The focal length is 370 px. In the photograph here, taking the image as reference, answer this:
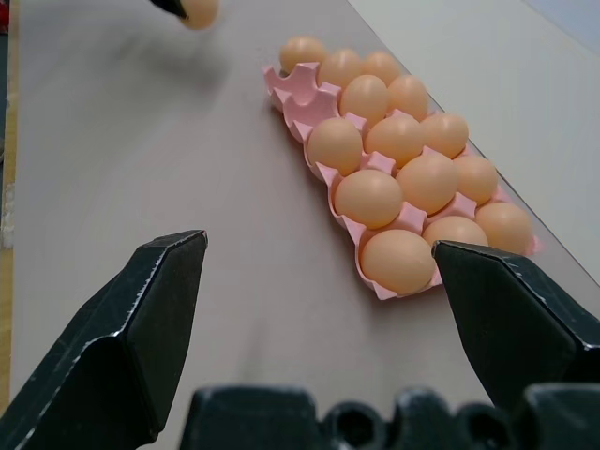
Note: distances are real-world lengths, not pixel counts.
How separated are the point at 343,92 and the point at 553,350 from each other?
0.29 metres

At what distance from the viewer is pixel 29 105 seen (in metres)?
0.28

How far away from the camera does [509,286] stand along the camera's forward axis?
70mm

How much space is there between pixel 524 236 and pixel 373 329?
11.7cm

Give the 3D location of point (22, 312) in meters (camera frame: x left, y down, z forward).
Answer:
(0.143, 0.047, 0.192)

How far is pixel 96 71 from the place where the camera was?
322mm

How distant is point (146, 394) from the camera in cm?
6.2

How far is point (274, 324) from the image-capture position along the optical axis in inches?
8.13

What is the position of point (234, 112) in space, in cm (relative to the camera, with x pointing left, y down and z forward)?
(5.2, -9.7, 32.1)

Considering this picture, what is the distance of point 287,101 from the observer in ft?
0.95

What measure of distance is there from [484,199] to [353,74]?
0.15 m

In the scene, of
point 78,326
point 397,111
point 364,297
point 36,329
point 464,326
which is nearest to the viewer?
point 78,326

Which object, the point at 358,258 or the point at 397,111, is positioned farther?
the point at 397,111

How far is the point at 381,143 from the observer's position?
270 mm

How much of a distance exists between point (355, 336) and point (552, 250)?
187 millimetres

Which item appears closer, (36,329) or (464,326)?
(464,326)

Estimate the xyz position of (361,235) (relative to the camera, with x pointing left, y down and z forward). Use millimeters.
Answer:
(-40, 7, 223)

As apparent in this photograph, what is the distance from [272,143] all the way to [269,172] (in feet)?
0.11

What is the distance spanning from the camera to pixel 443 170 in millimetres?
248

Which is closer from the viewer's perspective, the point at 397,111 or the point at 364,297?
the point at 364,297

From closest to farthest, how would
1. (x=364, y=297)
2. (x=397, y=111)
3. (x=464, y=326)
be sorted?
1. (x=464, y=326)
2. (x=364, y=297)
3. (x=397, y=111)

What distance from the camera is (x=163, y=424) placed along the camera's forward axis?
0.07 m

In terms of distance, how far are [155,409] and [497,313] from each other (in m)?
0.07
